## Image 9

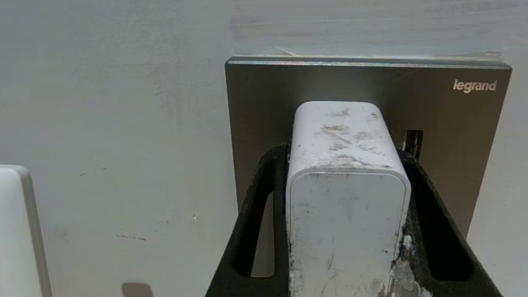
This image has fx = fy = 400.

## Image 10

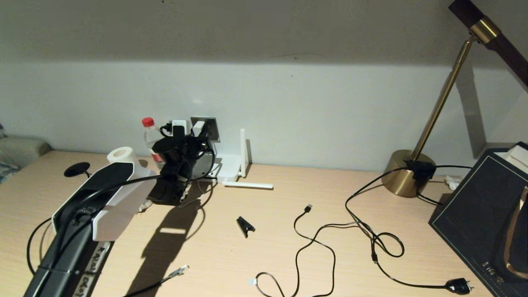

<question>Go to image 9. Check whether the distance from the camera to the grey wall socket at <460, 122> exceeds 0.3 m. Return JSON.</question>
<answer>{"result": false}</answer>
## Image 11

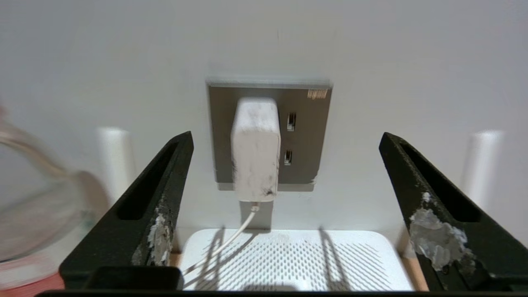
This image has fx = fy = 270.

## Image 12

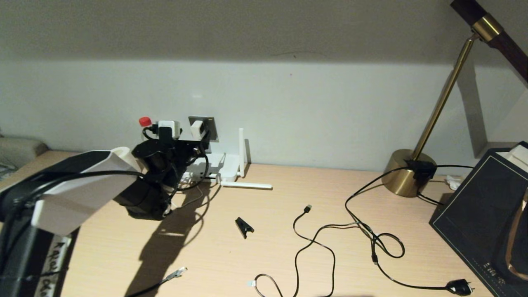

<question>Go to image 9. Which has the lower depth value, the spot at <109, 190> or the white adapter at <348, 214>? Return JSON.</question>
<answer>{"result": "white adapter at <348, 214>"}</answer>
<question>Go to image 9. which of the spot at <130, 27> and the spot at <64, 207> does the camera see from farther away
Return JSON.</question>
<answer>{"result": "spot at <64, 207>"}</answer>
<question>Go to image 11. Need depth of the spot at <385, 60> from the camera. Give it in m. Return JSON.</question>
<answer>{"result_m": 0.175}</answer>
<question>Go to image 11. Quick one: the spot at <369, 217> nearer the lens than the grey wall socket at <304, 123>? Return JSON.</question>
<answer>{"result": false}</answer>
